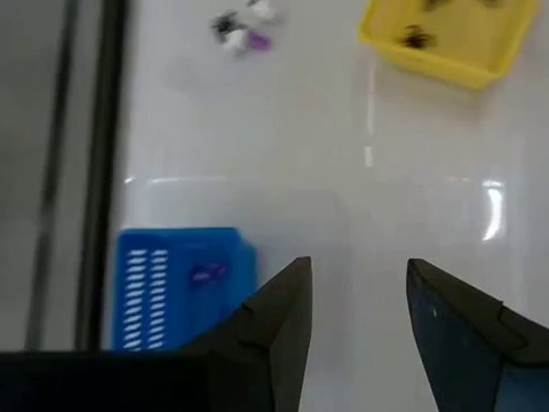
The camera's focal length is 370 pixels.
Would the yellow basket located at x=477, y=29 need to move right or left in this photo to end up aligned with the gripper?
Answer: left
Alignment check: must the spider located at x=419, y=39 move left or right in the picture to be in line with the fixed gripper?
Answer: left
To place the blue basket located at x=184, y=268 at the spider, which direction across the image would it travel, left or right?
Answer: right
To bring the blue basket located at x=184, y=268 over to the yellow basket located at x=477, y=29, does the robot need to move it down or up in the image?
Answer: up
